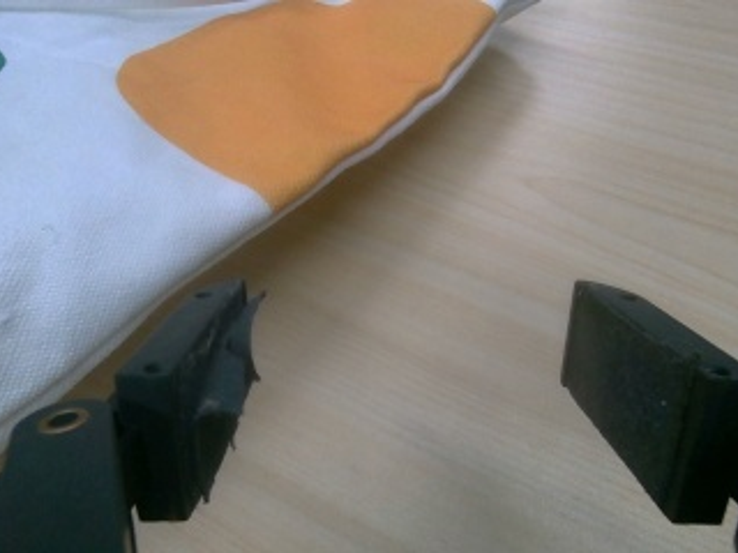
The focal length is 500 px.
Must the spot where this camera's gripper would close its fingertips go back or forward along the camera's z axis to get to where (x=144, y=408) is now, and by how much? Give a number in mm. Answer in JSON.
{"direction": "back", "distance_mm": 47}

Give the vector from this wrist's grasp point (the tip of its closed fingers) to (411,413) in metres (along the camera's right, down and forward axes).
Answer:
(0.006, 0.037, 0.046)

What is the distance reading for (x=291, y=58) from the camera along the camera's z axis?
0.225 metres

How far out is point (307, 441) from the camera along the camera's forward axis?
155 mm

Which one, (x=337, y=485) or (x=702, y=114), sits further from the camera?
(x=702, y=114)

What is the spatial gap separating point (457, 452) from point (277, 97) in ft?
0.507

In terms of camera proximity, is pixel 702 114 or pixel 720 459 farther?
pixel 702 114

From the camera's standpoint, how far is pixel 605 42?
0.846ft

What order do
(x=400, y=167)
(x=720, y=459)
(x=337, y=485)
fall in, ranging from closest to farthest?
1. (x=720, y=459)
2. (x=337, y=485)
3. (x=400, y=167)

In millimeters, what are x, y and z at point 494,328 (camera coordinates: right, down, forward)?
(43, 18, 173)

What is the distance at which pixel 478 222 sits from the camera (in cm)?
19.9

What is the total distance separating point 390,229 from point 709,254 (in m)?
0.118

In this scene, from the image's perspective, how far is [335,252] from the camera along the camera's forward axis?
19.5 centimetres

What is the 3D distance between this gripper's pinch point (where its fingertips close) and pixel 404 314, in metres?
0.066

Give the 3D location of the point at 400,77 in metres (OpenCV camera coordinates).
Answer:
(0.013, -0.085, 0.214)

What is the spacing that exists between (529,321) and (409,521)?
0.077 m

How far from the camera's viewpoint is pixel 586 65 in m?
0.248

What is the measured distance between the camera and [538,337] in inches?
6.71

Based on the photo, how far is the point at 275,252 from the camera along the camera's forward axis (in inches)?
7.75

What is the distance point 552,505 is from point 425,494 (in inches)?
1.41

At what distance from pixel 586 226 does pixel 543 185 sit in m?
0.026

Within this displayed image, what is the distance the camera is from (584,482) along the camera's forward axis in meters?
0.145

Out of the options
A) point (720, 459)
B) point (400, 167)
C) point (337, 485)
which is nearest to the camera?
point (720, 459)

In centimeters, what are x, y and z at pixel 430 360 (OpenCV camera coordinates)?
(2.0, 2.8, 16.8)

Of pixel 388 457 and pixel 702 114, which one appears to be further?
pixel 702 114

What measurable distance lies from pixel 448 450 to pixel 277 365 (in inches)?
2.45

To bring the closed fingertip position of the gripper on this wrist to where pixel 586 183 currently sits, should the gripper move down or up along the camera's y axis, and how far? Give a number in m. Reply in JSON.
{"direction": "up", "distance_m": 0.045}
